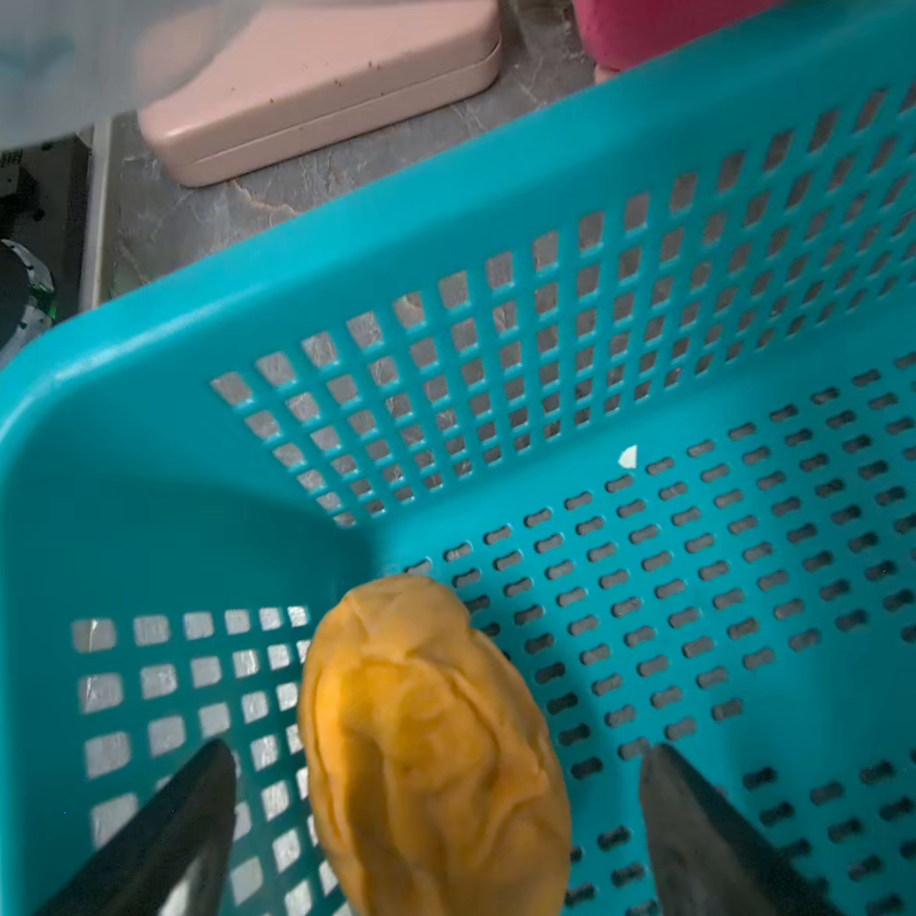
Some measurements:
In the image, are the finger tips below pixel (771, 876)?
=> no
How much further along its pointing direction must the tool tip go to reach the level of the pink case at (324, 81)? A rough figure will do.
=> 20 cm
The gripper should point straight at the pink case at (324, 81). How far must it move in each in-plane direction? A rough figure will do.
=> 5 cm left, then 13 cm up
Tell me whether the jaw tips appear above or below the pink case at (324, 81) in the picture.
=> below
